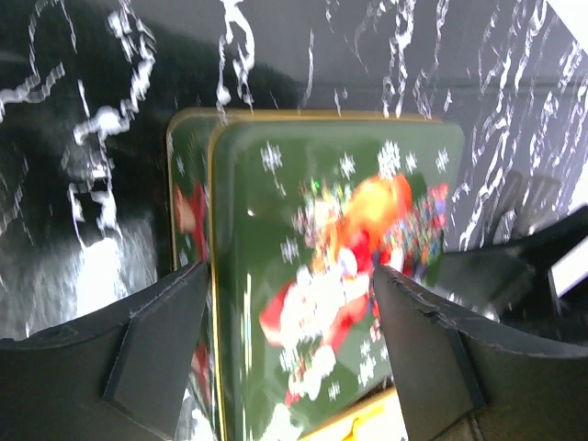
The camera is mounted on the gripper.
how much further is the surface at <240, 74> than the surface at <238, 197> from the cam
Reply in plain English. From the viewpoint, the surface at <240, 74> is farther than the surface at <238, 197> by approximately 5.6 cm.
For the surface at <533, 241> and the surface at <266, 288>, how much farther from the camera is the first? Reply in plain English. Relative to the camera, the surface at <533, 241> is deeper than the surface at <266, 288> by 8.7 cm.
Which is closer: the surface at <289, 166>, the surface at <478, 397>? Reply in plain English. Between the surface at <289, 166> and the surface at <478, 397>, the one more in the foreground is the surface at <478, 397>.
please estimate depth for the surface at <57, 262>
Reply in plain English. As far as I can tell, the surface at <57, 262> is 15.7 cm from the camera.
Measure the straight-line distance from the surface at <289, 166> to the surface at <533, 241>. Reply in plain English. Measured in 3D, the distance from the surface at <289, 166> to the surface at <533, 241> is 19.0 cm.
